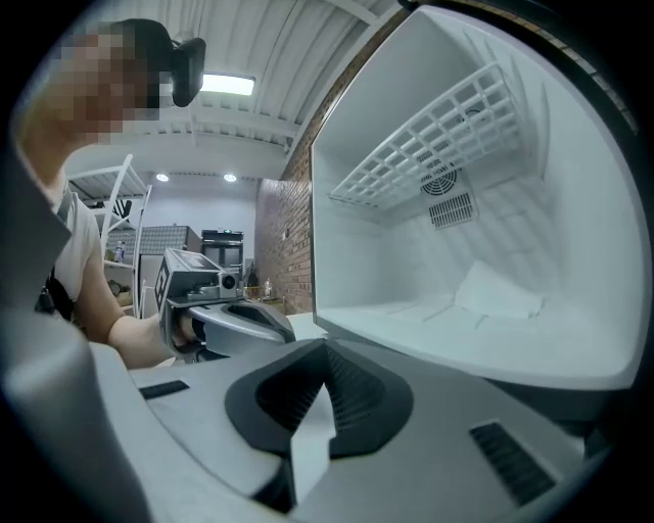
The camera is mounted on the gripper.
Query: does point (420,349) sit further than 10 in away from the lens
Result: no
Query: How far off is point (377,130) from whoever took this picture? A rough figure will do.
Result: 10 in
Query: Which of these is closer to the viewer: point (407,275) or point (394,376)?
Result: point (394,376)
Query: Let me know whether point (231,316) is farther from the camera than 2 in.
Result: yes
